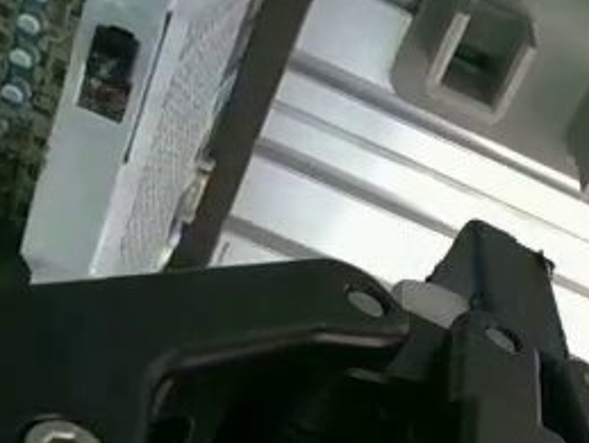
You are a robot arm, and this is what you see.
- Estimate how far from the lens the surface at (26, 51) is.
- 35.4 centimetres
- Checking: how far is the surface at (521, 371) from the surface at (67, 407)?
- 6.0 centimetres
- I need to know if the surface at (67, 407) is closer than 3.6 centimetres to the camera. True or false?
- False
